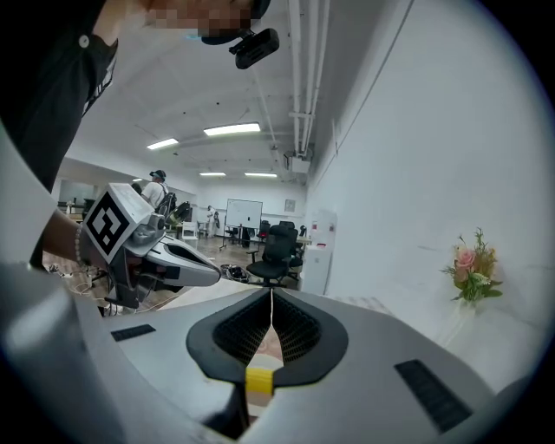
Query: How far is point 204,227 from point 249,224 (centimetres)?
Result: 204
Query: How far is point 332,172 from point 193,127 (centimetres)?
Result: 380
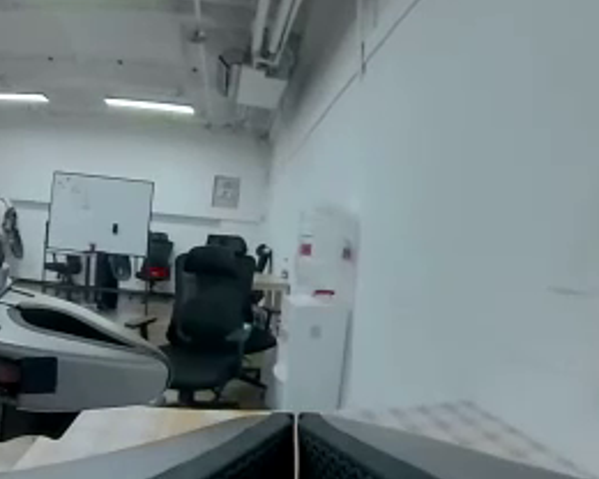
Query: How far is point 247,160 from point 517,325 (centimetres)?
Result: 491
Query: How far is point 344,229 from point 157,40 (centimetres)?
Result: 353
